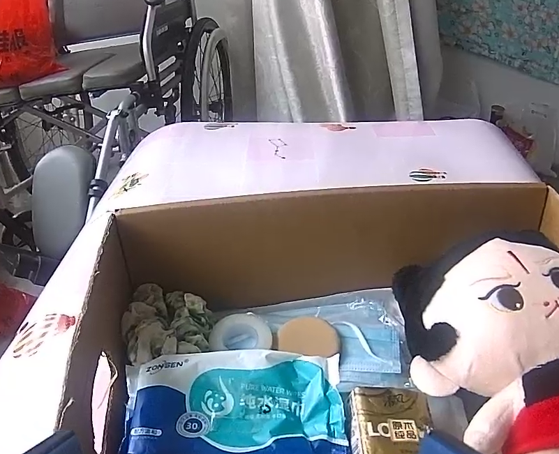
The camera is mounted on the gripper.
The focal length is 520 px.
What distance separates the surface at (173, 76) from the surface at (204, 277)?
Answer:
116.3cm
What distance separates the surface at (540, 424) from the surface at (225, 132)?
Answer:
73.9cm
What distance separates the surface at (525, 34) from the surface at (330, 327)?
Answer:
160.4cm
How much further away from here is the surface at (525, 34) than the surface at (204, 277)?
Answer:
112.3cm
Tell me: the surface at (540, 424) or the surface at (370, 284), which is nearer the camera?
Answer:
the surface at (540, 424)
Compute the depth of the surface at (173, 76) in camera coordinates.
Answer:
146.3cm
does the surface at (225, 132) sit closer to the lens than the surface at (330, 327) does
(yes/no)
Answer:
no
